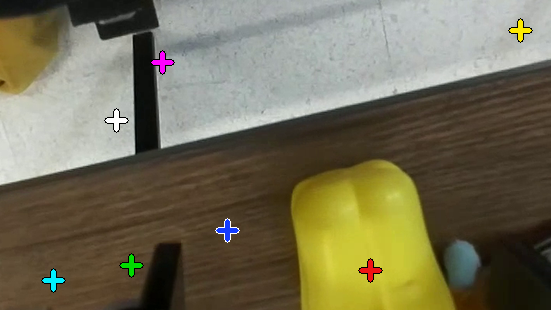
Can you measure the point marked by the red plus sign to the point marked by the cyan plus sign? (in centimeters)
12.2
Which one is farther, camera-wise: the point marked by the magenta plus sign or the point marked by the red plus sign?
point marked by the magenta plus sign
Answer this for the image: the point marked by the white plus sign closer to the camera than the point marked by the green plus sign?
nope
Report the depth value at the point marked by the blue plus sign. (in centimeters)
19.5
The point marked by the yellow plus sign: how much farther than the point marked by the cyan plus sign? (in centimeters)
63.2
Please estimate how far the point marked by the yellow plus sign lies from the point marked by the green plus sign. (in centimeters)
77.2
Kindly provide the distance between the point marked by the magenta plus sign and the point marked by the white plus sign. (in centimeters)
12.1
